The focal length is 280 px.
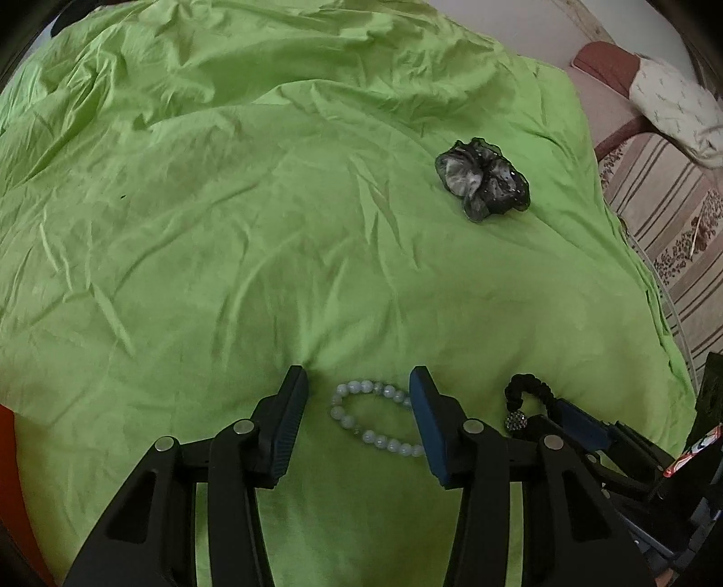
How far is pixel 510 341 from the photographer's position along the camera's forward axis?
16.0 cm

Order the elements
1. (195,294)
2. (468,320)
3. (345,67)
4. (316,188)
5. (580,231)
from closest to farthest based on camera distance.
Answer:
(195,294) → (468,320) → (316,188) → (345,67) → (580,231)

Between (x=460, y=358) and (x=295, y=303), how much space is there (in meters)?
0.090

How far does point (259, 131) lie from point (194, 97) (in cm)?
10.4

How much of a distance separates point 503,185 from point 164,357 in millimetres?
273

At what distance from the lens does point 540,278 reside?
21.0 cm

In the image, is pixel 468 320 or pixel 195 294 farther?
pixel 468 320

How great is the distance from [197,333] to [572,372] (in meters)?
0.245

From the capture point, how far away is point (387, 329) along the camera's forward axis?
13.5 cm

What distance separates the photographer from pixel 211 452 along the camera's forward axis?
0.200 feet

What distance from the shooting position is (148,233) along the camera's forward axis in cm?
12.1

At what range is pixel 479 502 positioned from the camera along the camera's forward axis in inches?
1.82

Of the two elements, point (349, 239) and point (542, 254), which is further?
point (542, 254)

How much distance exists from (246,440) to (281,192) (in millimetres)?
149

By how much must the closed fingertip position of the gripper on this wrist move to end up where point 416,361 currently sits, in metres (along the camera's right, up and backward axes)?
(0.028, 0.006, 0.000)

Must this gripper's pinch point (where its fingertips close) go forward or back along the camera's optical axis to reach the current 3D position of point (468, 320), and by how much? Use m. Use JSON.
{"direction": "forward", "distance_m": 0.026}

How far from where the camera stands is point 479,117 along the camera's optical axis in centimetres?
27.5

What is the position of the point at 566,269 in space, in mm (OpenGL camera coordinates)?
(218, 34, -232)

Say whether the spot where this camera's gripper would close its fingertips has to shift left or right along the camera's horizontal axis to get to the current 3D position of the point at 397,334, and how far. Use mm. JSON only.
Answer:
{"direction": "right", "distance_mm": 19}

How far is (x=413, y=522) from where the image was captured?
0.086 m

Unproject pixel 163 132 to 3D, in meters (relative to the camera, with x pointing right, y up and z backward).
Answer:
(-0.169, 0.146, -0.162)

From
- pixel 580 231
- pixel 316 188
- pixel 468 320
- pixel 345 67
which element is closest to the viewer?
pixel 468 320

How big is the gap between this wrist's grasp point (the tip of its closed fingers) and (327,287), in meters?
0.045

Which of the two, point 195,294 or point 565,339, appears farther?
point 565,339

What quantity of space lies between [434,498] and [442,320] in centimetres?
9.3

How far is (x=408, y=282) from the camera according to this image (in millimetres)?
156

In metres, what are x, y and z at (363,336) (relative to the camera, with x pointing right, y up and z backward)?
(0.002, -0.016, -0.129)
